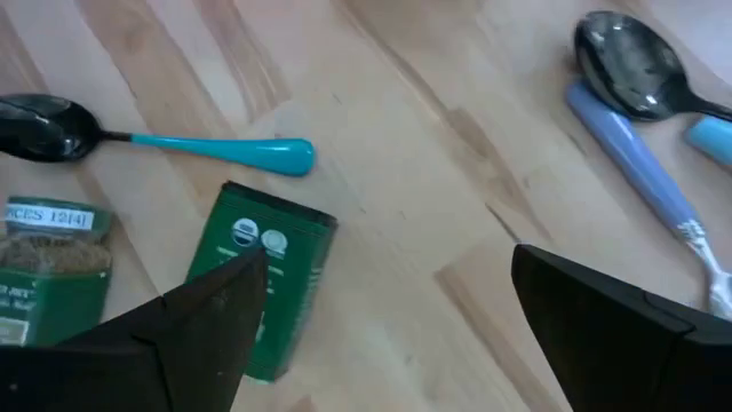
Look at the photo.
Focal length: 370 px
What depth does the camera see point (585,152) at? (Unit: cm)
Looks like 18.9 cm.
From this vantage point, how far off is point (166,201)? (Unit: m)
Maybe 0.217 m.
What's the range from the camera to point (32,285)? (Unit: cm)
Estimated at 17.4 cm.
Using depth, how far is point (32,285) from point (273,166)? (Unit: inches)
Best guess: 5.0 in.
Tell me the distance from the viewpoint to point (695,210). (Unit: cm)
17.8 cm or so.
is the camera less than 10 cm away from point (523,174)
No.
